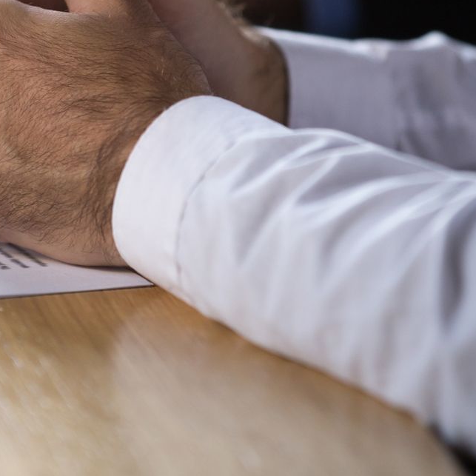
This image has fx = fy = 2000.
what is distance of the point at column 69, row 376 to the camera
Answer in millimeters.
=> 669 millimeters.
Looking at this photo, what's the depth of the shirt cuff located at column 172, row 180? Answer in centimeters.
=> 70.8 centimeters.
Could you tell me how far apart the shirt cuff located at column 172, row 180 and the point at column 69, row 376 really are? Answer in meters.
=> 0.082 meters.
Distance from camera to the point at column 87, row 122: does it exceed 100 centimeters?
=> No.
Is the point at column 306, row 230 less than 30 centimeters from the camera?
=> No.
